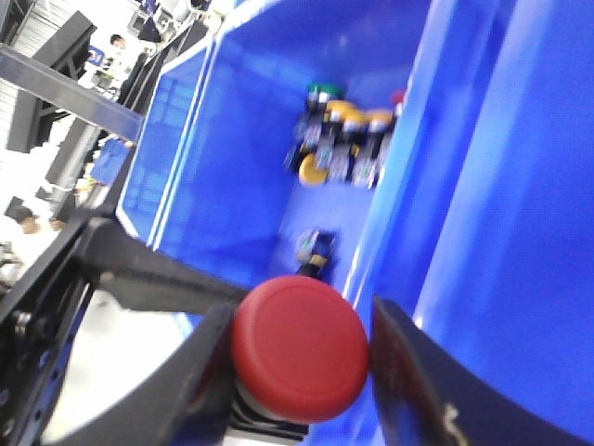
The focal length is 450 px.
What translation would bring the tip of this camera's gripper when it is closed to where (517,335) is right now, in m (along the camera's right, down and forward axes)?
(0.080, 0.014, 0.053)

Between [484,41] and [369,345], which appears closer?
[369,345]

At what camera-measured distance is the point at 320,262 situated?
506mm

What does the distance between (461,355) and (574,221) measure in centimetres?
6.7

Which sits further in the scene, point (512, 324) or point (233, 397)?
point (512, 324)

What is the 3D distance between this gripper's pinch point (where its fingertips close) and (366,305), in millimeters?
95

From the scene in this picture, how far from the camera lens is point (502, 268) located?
0.527 feet

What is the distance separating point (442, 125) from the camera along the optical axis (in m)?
0.21

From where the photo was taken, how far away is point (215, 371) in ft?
0.30

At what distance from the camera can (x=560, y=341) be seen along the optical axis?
7.18 inches

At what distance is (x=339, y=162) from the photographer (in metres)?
0.51

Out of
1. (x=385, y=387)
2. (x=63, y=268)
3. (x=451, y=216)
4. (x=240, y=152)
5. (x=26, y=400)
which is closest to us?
(x=385, y=387)

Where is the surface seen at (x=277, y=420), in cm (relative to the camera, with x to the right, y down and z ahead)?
(-0.6, 5.3, 11.7)

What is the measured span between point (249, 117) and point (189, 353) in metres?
0.54

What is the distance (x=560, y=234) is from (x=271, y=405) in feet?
0.42

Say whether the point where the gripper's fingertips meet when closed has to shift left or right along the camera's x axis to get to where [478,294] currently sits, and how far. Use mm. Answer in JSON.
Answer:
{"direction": "right", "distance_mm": 61}

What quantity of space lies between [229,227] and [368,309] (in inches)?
16.62

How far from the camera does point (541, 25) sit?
6.02 inches

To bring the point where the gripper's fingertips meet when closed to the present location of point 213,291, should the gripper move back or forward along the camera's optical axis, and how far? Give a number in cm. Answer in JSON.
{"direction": "forward", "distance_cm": 8.5}

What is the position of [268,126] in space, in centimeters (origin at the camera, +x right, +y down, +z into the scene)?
(-4.3, -11.7, 61.4)

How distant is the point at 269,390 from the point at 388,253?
4.66 inches

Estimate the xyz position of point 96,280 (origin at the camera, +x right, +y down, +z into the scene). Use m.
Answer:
(-0.095, 0.031, 0.215)

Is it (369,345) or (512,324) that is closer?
(369,345)

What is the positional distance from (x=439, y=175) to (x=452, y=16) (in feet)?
0.22

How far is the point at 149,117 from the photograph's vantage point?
3.204 feet

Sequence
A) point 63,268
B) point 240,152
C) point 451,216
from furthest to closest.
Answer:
1. point 240,152
2. point 63,268
3. point 451,216

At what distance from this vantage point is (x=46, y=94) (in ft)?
3.24
